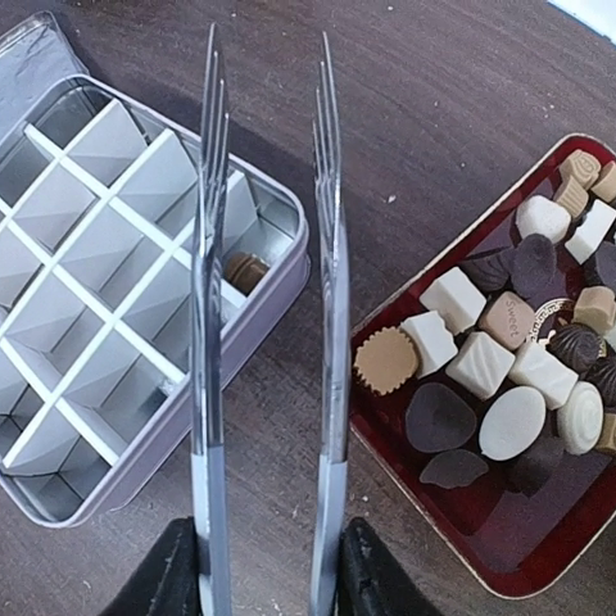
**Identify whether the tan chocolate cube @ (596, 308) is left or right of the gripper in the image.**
Right

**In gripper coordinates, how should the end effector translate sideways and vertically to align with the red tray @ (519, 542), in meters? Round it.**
0.13 m to the right / 0.10 m down

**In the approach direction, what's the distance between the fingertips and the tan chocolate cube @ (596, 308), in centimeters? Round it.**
10 cm

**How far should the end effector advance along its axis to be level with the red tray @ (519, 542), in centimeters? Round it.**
5 cm

